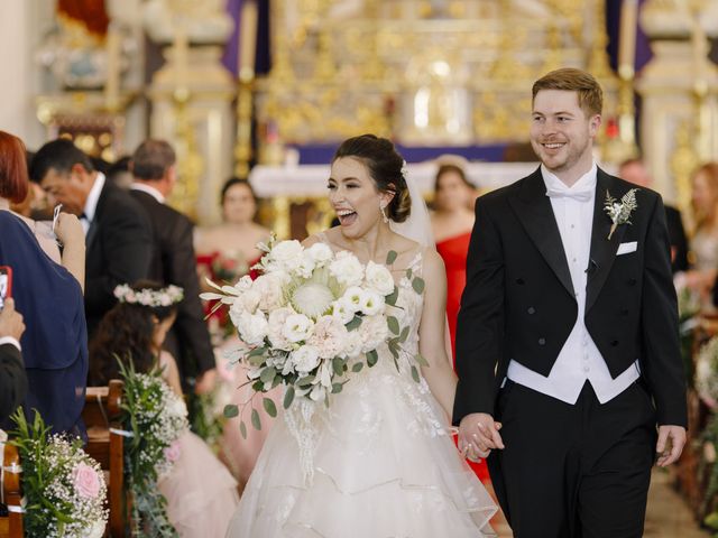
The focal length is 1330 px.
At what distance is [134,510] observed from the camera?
18.8 feet

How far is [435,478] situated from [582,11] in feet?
34.9

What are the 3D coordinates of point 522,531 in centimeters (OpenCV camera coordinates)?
(53, 86, 436)

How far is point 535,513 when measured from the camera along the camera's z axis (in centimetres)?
436

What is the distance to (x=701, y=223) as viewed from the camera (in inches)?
380

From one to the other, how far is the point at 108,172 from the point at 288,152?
543cm

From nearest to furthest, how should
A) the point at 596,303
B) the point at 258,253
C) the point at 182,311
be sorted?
the point at 596,303 < the point at 182,311 < the point at 258,253

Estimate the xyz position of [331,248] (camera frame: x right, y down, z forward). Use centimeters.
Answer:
(-11, -8, 512)

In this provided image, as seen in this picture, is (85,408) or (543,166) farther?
(85,408)

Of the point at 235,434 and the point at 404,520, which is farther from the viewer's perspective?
the point at 235,434

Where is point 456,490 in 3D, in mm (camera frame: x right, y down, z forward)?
(348, 794, 4770)

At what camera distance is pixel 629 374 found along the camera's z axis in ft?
14.4

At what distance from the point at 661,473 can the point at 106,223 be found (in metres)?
4.91

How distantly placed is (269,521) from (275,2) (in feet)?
35.5

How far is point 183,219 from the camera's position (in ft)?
24.0

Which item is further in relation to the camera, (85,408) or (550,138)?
(85,408)

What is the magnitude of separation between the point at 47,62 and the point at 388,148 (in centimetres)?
1031

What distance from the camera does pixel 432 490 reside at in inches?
184

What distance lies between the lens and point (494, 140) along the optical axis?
46.5ft

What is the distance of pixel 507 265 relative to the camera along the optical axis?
4.49 metres

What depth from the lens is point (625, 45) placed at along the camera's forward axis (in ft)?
45.2

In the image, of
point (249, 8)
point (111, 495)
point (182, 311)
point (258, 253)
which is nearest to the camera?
point (111, 495)

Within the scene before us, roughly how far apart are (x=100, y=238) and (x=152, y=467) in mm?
1434
